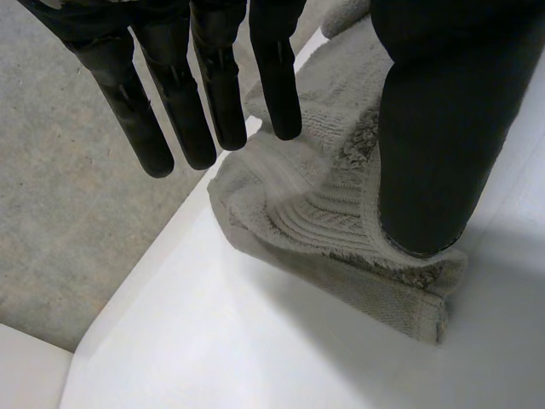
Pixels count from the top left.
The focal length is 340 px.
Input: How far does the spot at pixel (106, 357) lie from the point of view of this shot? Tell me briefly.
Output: From the lens, the spot at pixel (106, 357) is about 0.40 metres away.
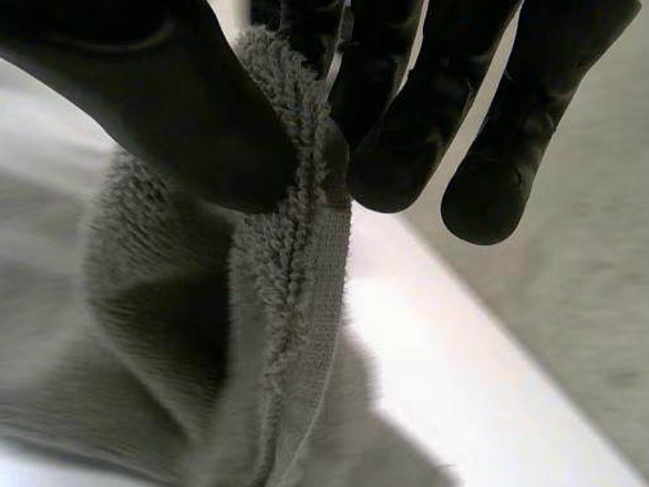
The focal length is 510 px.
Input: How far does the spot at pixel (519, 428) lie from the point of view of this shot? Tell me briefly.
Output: From the lens, the spot at pixel (519, 428) is about 0.55 metres away.
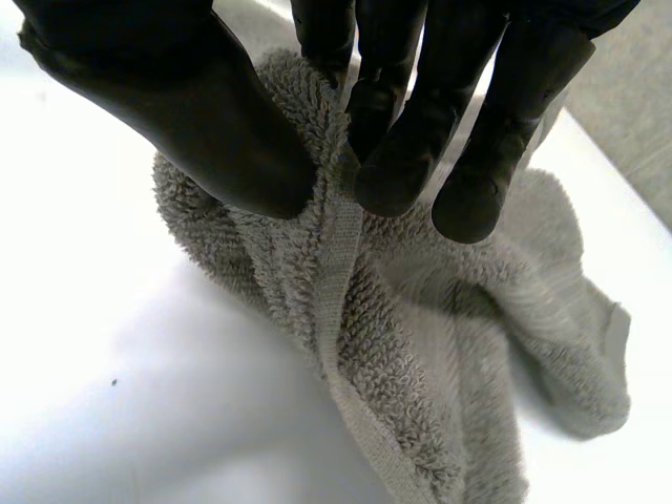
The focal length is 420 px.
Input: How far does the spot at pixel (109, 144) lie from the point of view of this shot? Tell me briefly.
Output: From the lens, the spot at pixel (109, 144) is about 0.20 metres away.
